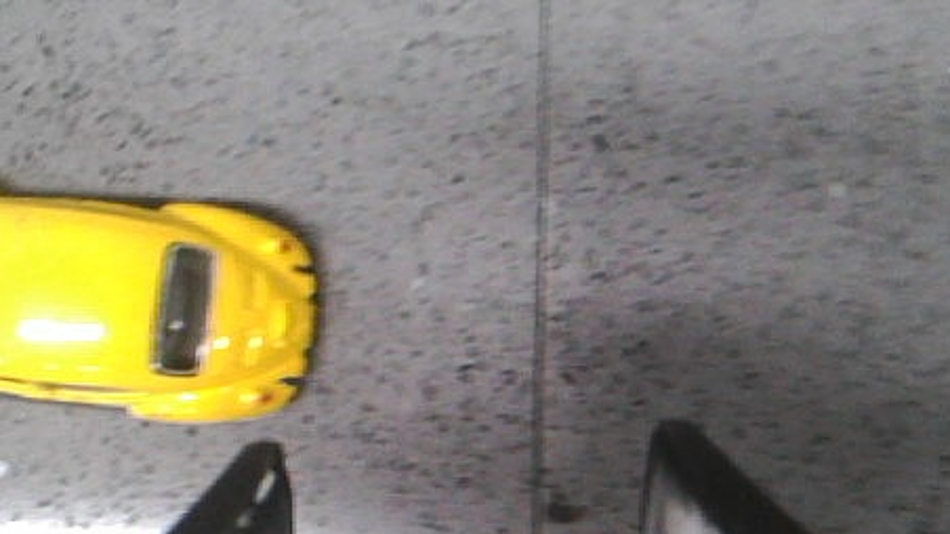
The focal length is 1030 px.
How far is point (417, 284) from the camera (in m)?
0.238
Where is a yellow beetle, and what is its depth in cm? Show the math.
Position in the image: (171, 314)
Opposite edges: (53, 397), (73, 201)
Apparent span = √((73 - 53)² + (397 - 201)²) = 197 px
Real span ≈ 4.0 cm
Distance = focal length · real span / apparent span = 1030 · 4.0 / 197 = 20.9 cm
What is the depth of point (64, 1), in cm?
25.2
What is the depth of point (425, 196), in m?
0.241
